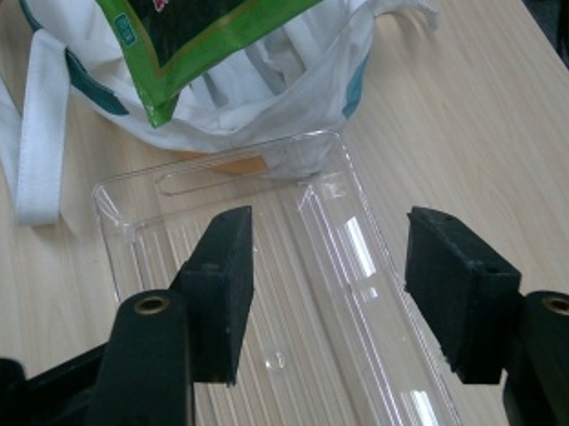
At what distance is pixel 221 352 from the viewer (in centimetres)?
7.4

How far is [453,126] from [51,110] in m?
0.330

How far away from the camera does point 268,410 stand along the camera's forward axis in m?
0.269

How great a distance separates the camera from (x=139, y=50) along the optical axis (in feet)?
0.575

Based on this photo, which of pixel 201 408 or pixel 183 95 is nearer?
pixel 201 408

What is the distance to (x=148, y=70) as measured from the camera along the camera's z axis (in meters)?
0.176

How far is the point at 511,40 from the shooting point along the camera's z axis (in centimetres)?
42.4

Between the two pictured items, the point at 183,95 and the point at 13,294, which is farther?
the point at 183,95

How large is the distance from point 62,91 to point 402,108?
27.9 centimetres

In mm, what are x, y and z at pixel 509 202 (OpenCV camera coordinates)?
(204, -9, 351)

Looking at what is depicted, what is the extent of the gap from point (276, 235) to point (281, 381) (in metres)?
0.106

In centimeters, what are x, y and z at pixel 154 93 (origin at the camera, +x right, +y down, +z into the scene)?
(-5.9, -5.4, 18.0)

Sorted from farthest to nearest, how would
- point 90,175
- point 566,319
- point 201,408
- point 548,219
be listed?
1. point 548,219
2. point 90,175
3. point 201,408
4. point 566,319

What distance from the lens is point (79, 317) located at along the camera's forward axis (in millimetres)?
275

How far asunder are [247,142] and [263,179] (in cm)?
8.0

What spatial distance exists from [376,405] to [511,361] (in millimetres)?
237

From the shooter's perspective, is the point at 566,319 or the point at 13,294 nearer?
the point at 566,319

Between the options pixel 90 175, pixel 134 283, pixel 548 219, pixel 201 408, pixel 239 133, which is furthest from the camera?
pixel 548 219

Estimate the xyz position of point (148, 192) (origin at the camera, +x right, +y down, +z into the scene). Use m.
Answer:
(-0.105, -0.016, 0.311)

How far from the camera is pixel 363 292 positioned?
0.306 m

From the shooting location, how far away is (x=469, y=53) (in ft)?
1.340

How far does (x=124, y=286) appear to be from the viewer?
28.5 centimetres

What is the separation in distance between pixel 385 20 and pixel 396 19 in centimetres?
1.3
